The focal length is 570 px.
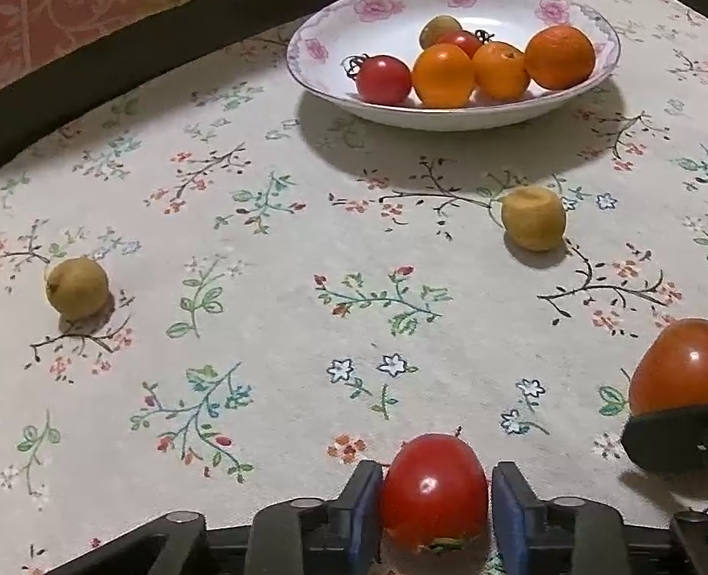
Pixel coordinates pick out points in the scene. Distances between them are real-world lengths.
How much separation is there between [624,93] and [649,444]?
234mm

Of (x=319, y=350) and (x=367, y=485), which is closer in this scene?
(x=367, y=485)

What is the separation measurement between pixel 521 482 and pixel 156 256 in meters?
0.196

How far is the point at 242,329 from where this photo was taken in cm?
21.8

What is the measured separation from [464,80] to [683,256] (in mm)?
136

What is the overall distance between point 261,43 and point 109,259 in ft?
0.657

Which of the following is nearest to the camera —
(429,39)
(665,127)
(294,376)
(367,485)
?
(367,485)

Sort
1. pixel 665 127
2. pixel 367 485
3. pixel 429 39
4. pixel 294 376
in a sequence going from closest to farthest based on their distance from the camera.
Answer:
1. pixel 367 485
2. pixel 294 376
3. pixel 665 127
4. pixel 429 39

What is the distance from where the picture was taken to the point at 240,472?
178 millimetres

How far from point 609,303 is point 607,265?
20 millimetres

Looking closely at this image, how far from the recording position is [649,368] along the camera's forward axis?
0.149 m

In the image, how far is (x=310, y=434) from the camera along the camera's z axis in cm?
18.4

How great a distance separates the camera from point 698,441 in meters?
0.121

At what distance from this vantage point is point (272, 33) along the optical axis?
376 mm

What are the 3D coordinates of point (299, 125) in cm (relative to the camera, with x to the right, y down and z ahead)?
(-3.2, -9.0, 30.8)

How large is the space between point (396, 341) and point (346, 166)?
0.110 meters

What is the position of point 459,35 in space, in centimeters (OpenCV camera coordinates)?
(5.4, -14.2, 29.4)

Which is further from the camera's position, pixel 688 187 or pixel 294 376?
pixel 688 187

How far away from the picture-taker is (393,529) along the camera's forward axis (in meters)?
0.137

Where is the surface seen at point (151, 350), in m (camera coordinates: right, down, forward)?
(-0.082, 0.024, 0.218)

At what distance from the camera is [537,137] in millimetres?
272

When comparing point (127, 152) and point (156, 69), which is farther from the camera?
point (156, 69)

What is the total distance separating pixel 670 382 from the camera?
141mm
